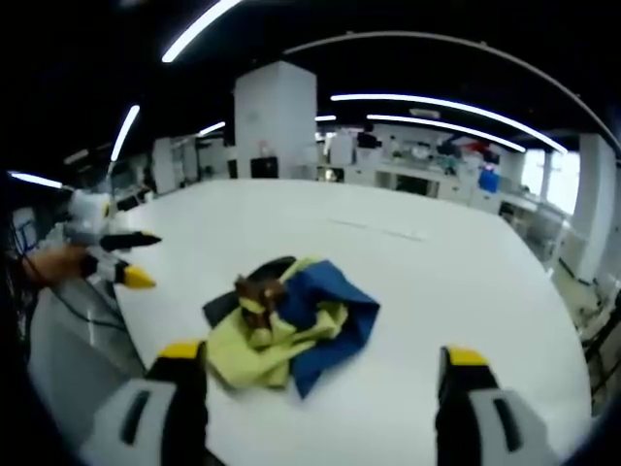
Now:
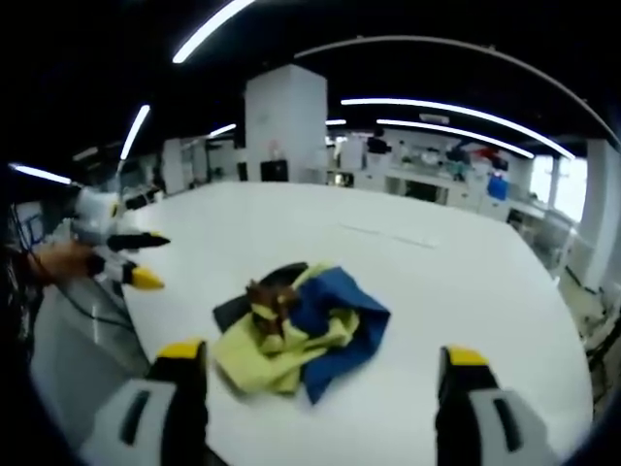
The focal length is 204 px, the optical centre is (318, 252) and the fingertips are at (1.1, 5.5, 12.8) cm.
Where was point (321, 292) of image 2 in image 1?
[308, 286]
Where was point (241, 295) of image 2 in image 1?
[230, 291]
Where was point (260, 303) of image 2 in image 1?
[247, 297]
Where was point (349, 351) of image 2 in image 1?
[338, 343]
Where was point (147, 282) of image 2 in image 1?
[139, 281]
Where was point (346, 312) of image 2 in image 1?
[334, 304]
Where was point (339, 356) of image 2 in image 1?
[328, 348]
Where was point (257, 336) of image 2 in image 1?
[246, 330]
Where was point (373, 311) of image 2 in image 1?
[361, 303]
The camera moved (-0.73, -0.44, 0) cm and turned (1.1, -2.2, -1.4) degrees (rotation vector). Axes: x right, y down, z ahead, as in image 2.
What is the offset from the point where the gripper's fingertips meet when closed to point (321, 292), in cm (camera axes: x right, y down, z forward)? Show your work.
In image 1: (308, 286)
Lens distortion: small
Corrected for the turn = (308, 286) rotated by (-1.1, 2.2, 1.4) degrees = (315, 290)
Parallax in x = 315 - 321 = -6 px, too small to triangulate
Depth by eye ~ 25.0 cm
Right of the camera ~ 0.4 cm
Down from the camera ~ 5.1 cm
From the fingertips = (right, down, depth) - fingertips = (0.4, 5.1, 25.0) - (1.1, 5.5, 12.8) = (-0.7, -0.4, 12.2) cm
Between the fingers? no
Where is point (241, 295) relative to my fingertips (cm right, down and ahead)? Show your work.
In image 1: (230, 291)
Lens distortion: small
Corrected for the turn = (230, 291) rotated by (-1.1, 2.2, 1.4) degrees = (238, 292)
Parallax in x = 238 - 241 = -3 px, too small to triangulate
Depth by eye ~ 31.4 cm
Right of the camera ~ -12.8 cm
Down from the camera ~ 7.2 cm
From the fingertips = (right, down, depth) - fingertips = (-12.8, 7.2, 31.4) - (1.1, 5.5, 12.8) = (-13.9, 1.7, 18.6) cm
Between the fingers? no
